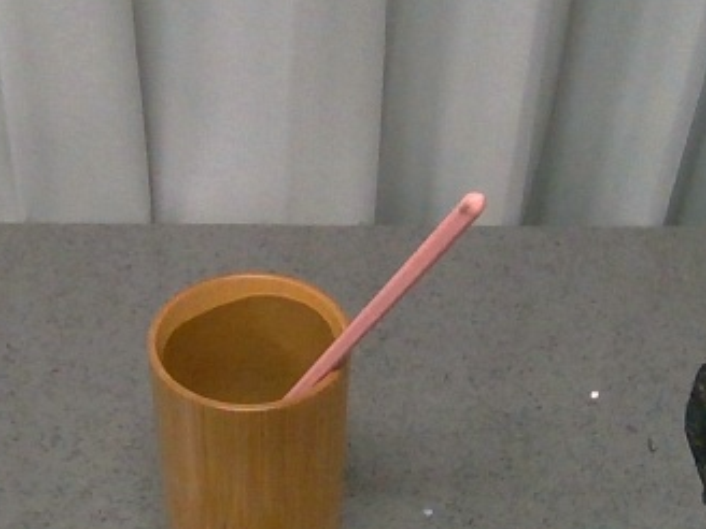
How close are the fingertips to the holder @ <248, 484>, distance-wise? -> I'd put it at 250 mm.
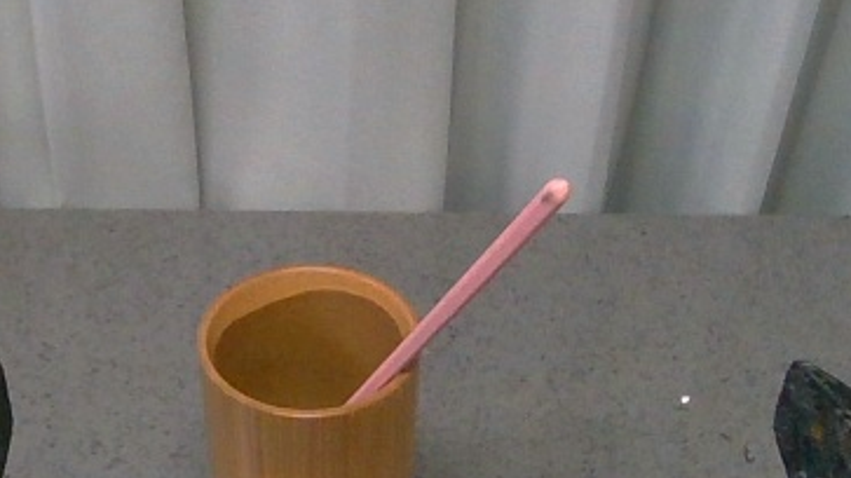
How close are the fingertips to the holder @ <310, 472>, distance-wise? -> I'd put it at 239 mm.
